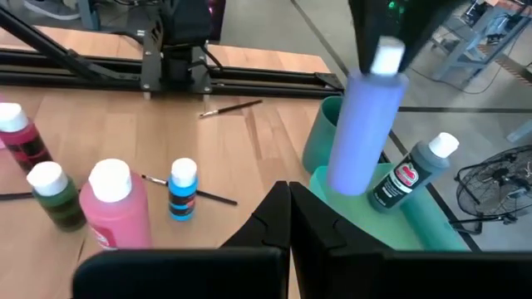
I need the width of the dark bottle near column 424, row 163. 4.7 cm.
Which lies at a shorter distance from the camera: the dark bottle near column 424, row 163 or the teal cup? The dark bottle.
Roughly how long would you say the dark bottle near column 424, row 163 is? 16.2 cm.
